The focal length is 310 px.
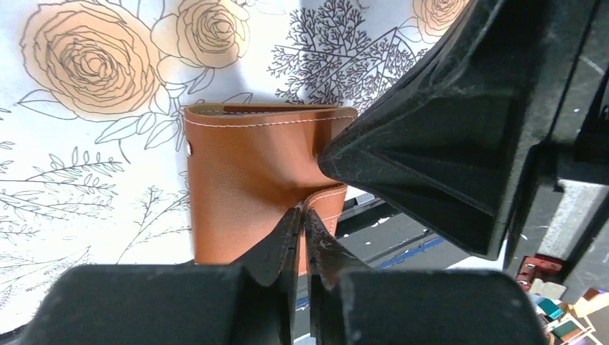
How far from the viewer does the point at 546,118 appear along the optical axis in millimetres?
60

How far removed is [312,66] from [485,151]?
0.256 feet

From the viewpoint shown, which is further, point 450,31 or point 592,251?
point 450,31

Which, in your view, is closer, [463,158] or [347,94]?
[463,158]

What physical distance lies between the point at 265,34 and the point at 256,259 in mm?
85

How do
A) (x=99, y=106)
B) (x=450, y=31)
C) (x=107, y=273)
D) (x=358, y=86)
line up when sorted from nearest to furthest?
(x=107, y=273) < (x=450, y=31) < (x=99, y=106) < (x=358, y=86)

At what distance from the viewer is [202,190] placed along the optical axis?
133mm

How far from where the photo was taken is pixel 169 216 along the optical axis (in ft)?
0.51

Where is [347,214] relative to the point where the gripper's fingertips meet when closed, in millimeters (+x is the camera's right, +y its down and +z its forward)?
(31, 8, 67)

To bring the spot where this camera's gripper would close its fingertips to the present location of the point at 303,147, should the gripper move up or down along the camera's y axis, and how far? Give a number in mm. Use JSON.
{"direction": "up", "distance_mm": 31}

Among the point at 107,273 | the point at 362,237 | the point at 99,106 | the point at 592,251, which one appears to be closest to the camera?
the point at 107,273

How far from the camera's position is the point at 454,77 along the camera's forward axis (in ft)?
0.23

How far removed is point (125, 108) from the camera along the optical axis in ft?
0.38

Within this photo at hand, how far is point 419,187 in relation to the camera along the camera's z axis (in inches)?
4.64

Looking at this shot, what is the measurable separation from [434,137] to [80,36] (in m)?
0.12

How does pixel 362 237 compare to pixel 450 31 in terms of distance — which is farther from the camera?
pixel 362 237

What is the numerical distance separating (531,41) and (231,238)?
13.3 centimetres

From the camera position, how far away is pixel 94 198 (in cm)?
13.3

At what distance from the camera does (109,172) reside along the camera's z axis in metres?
0.13

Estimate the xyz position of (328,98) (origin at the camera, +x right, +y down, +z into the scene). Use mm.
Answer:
(11, -37, 147)

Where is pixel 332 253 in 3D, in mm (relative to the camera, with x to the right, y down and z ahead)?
(8, 22, 89)

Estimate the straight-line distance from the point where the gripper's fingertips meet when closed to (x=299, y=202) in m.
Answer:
0.007

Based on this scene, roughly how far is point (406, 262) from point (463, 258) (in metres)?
0.08

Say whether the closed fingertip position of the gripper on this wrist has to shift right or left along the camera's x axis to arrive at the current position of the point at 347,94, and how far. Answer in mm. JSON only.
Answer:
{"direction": "right", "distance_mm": 22}

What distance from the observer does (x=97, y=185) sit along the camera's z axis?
13.1 centimetres

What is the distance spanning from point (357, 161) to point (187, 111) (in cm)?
6.9

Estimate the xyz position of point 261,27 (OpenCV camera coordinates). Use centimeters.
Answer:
(-1.7, -5.7, 11.7)
